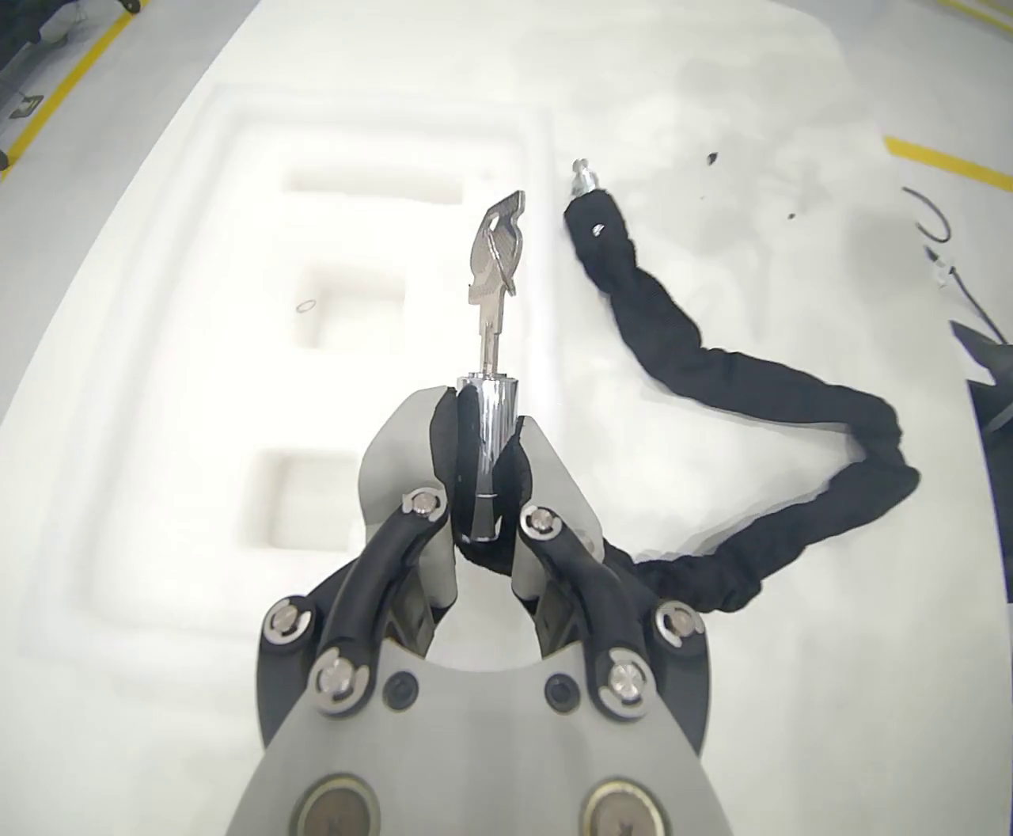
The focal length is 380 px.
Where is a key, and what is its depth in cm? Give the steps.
Location: (497, 245)
Edges: (474, 279), (513, 284)
Span in the image = √((513 - 474)² + (284 - 279)²) = 39 px
True span ≈ 1.3 cm
Distance = focal length · true span / span in the image = 380 · 1.3 / 39 = 12.7 cm
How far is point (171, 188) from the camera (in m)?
0.239
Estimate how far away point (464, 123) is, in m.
0.217
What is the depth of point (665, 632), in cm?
6.7
